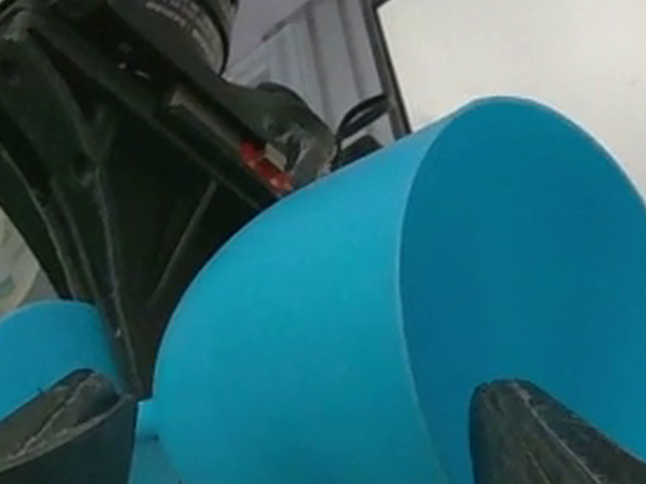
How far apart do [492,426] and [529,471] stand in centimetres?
2.1

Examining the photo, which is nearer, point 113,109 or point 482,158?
point 482,158

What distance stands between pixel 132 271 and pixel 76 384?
0.530ft

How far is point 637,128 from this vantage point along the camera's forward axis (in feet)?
1.785

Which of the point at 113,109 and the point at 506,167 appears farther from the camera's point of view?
the point at 113,109

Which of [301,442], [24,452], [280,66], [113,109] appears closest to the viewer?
[24,452]

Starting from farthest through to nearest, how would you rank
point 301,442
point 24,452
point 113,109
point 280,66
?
point 280,66 > point 113,109 > point 301,442 > point 24,452

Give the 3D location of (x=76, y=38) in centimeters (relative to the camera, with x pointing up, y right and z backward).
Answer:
(5.8, -7.0, -28.9)

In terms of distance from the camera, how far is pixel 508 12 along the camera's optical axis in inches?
26.06

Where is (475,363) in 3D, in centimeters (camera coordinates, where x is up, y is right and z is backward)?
(-1.9, 2.3, -15.6)

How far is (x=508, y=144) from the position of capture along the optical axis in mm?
168

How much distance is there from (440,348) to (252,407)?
0.036 meters

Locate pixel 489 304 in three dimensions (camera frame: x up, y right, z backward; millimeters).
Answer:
(-10, 27, -162)

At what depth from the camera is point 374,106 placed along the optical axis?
2.211 feet

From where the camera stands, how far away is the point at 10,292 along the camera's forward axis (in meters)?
0.876

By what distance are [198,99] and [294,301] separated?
6.28 inches

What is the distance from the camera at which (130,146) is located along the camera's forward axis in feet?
0.999

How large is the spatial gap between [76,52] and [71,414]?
0.188m

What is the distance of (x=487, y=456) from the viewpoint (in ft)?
0.438

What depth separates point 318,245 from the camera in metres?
0.165

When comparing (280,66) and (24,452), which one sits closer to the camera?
(24,452)

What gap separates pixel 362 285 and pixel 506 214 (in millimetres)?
30

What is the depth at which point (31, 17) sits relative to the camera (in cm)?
27.7
